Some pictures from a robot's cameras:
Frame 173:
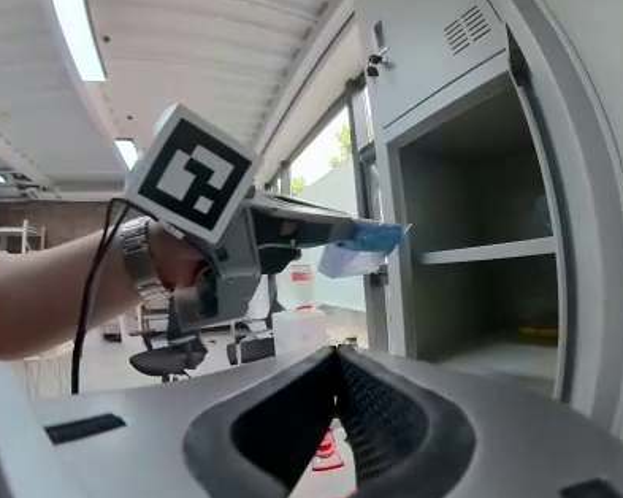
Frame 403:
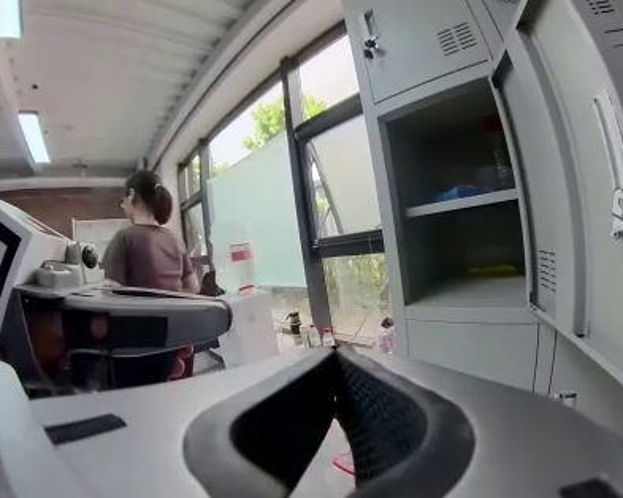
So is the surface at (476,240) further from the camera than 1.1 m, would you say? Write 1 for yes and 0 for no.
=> 0
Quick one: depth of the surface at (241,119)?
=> Around 2.214 m
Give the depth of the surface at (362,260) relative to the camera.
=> Around 1.441 m
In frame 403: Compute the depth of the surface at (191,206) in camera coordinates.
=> Around 3.217 m
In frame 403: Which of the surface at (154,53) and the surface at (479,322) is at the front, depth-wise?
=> The surface at (479,322)
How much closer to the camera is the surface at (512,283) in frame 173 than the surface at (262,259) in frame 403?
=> 1.646 m
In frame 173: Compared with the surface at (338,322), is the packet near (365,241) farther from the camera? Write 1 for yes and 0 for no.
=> 0
